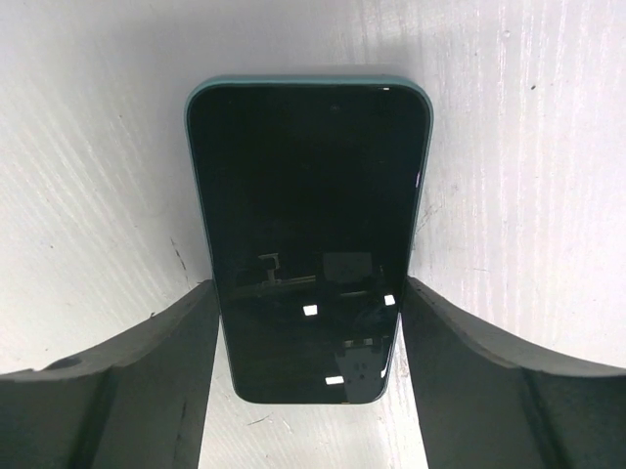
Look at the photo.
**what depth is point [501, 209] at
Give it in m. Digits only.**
0.137

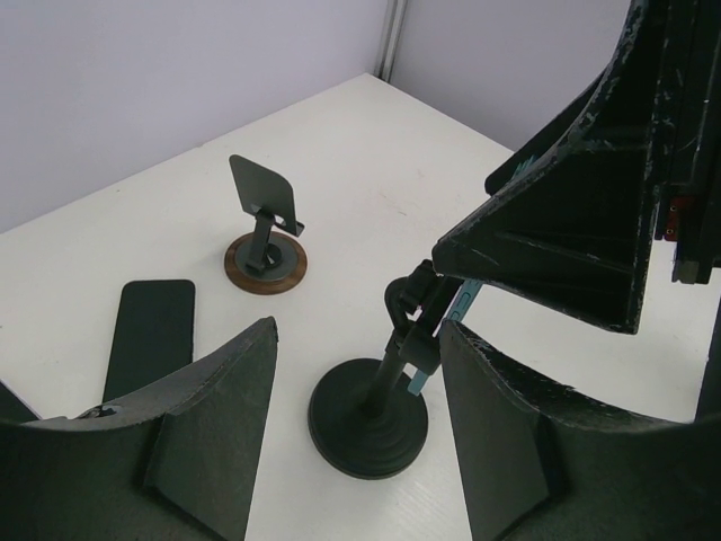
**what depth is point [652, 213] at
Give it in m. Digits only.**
0.118

